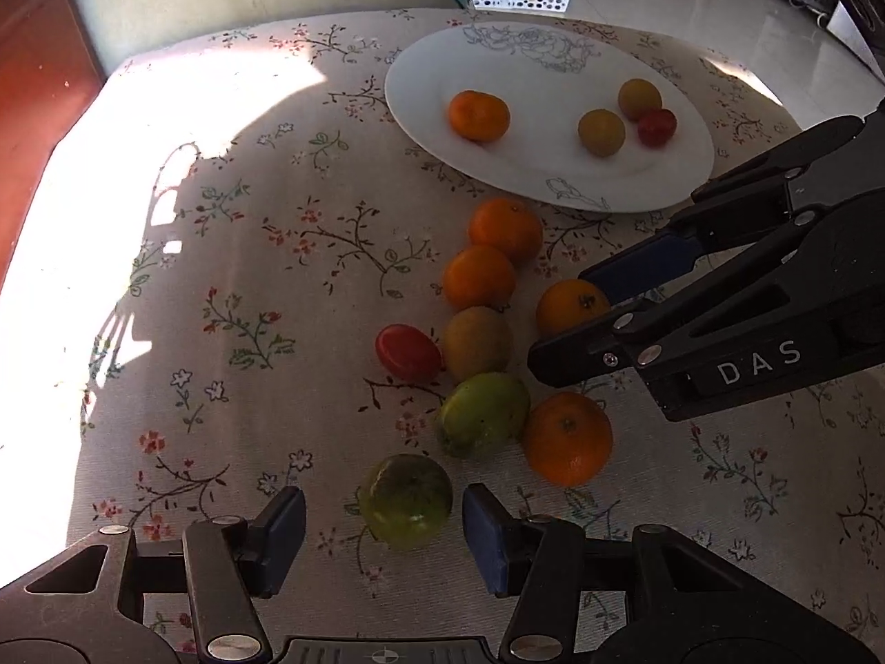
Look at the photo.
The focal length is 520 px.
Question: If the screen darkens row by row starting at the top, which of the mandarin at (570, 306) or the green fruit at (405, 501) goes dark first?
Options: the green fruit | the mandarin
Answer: the mandarin

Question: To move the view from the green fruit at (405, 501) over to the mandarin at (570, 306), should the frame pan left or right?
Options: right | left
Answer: right

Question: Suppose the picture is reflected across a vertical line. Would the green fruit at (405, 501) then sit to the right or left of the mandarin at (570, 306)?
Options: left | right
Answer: right

